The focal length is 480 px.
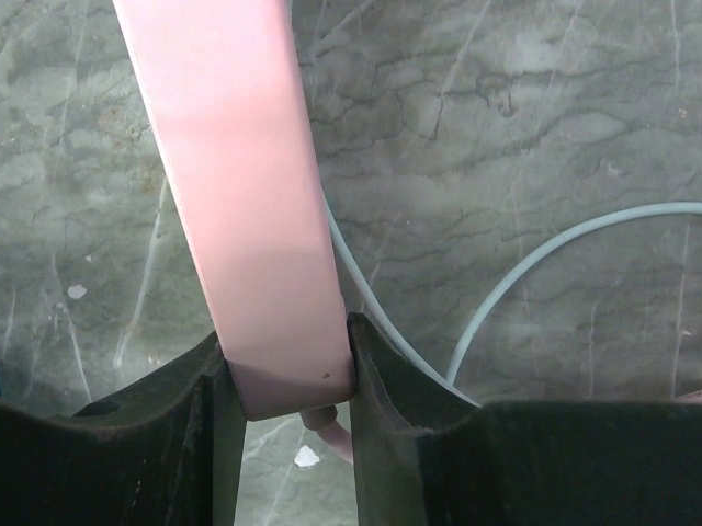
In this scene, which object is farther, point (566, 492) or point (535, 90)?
point (535, 90)

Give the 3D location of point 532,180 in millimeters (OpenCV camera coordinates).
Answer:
(51, -23, 138)

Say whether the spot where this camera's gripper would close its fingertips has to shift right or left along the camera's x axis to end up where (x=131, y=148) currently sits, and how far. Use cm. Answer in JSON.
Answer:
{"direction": "left", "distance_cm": 5.8}

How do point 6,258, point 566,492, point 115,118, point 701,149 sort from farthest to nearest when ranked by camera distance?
point 6,258, point 115,118, point 701,149, point 566,492

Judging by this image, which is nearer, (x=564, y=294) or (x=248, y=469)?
(x=564, y=294)

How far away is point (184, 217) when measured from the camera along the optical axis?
93mm

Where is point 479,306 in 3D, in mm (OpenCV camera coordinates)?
(40, 13, 150)

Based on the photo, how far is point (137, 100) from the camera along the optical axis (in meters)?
0.149

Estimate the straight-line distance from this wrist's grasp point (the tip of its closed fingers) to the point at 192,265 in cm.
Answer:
4.5

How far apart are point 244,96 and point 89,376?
0.149 metres

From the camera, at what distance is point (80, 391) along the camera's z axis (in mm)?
185

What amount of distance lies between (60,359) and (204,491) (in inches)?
5.24

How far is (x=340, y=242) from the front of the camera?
0.497ft

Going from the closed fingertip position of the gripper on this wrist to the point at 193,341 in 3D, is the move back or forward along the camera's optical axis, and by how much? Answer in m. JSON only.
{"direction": "forward", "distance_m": 0.022}

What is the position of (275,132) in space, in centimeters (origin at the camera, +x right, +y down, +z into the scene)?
(-1.5, -2.5, 9.0)

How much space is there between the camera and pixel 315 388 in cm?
11.1

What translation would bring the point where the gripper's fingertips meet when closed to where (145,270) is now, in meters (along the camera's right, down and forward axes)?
(-0.058, -0.015, 0.017)

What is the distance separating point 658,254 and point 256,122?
118mm

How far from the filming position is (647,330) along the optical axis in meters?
0.145

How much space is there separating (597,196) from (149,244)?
0.466ft

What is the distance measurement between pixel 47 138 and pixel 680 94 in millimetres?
192

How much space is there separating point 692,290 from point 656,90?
5.7 cm

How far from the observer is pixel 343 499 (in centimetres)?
17.9

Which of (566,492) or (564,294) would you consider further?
(564,294)

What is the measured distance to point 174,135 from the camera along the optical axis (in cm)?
8.8

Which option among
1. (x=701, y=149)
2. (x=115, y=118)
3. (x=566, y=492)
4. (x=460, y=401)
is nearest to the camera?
(x=566, y=492)

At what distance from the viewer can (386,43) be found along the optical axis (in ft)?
0.439
